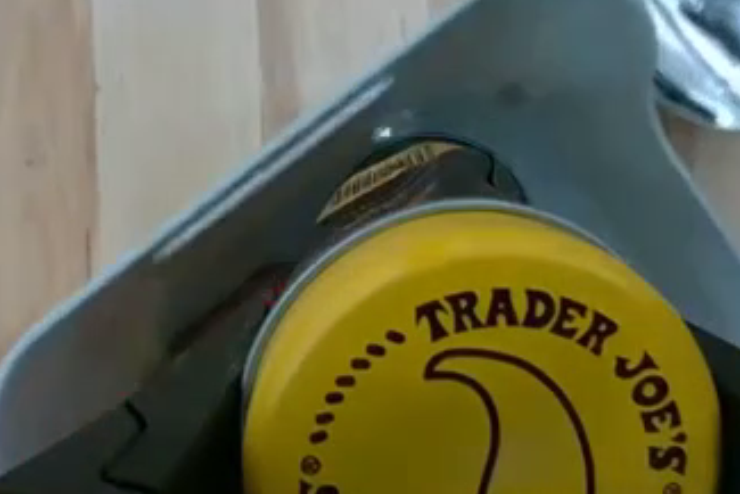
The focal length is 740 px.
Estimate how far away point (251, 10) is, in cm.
19.8
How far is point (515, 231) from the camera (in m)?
0.07
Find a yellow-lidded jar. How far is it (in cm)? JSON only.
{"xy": [483, 433], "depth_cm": 7.0}
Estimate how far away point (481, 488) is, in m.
0.07
